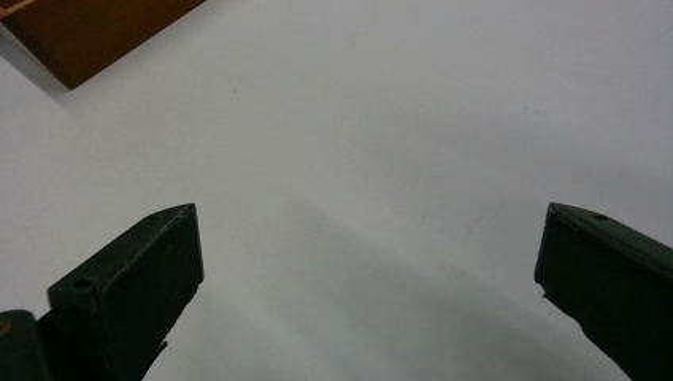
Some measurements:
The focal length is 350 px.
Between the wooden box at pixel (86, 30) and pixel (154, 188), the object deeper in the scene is the wooden box at pixel (86, 30).
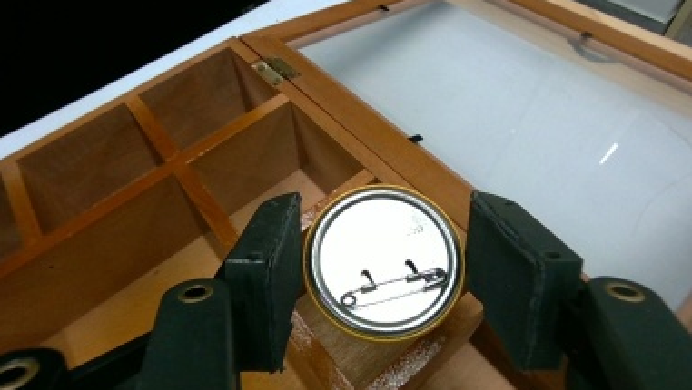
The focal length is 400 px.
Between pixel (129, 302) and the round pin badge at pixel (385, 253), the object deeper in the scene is pixel (129, 302).
